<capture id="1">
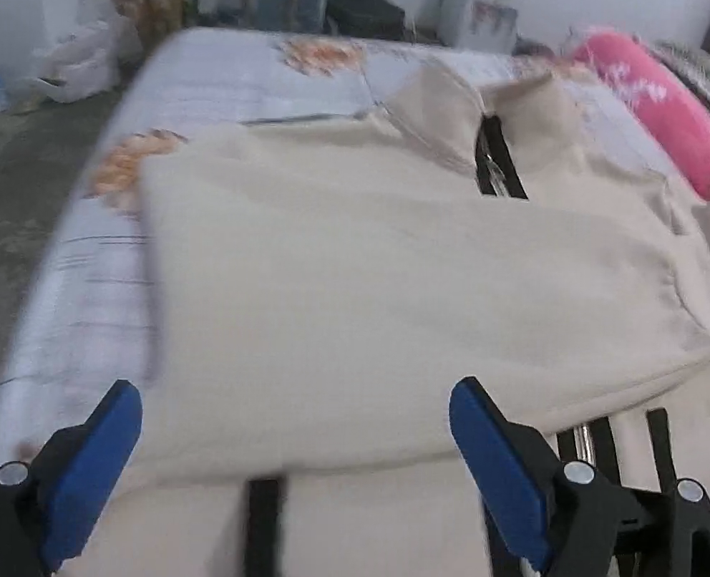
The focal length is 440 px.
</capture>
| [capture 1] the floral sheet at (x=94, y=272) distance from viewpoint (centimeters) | 21.9 |
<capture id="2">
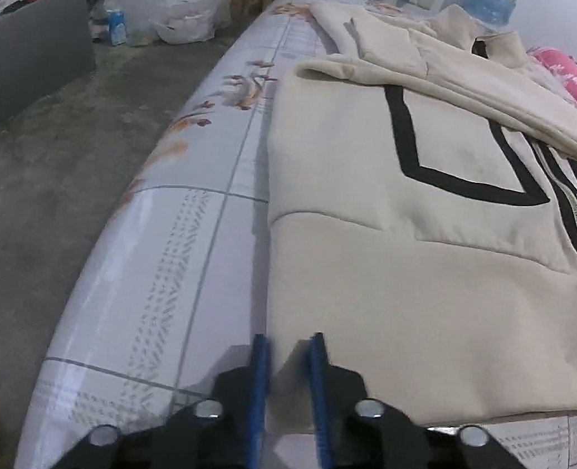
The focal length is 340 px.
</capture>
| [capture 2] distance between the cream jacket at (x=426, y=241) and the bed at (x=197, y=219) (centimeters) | 11.4 |
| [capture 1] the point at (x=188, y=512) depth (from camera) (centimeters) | 15.2 |
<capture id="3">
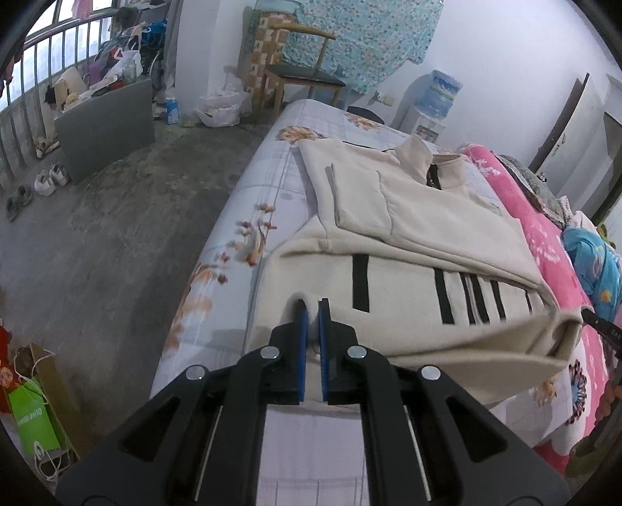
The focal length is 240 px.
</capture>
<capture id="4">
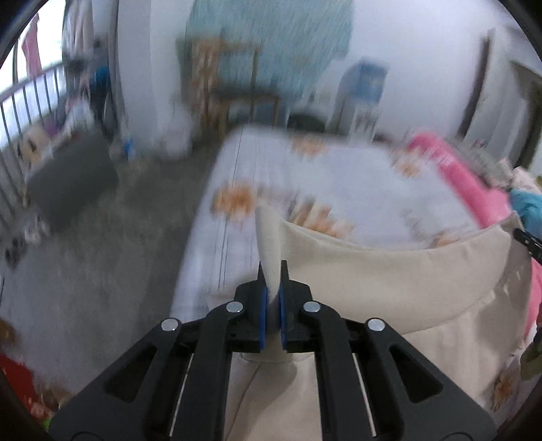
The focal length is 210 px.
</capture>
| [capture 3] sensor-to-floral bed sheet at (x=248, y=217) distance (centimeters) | 24.6 |
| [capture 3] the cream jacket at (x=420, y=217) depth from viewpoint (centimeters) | 29.6 |
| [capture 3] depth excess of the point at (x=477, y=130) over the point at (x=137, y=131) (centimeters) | 68.7 |
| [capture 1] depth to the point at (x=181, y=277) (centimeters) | 20.3 |
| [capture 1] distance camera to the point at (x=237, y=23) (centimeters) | 144.4 |
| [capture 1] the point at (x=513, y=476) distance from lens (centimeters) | 7.7 |
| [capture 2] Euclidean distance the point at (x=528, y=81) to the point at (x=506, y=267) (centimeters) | 36.7 |
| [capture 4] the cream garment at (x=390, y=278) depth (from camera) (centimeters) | 17.0 |
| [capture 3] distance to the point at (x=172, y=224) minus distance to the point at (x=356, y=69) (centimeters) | -66.7 |
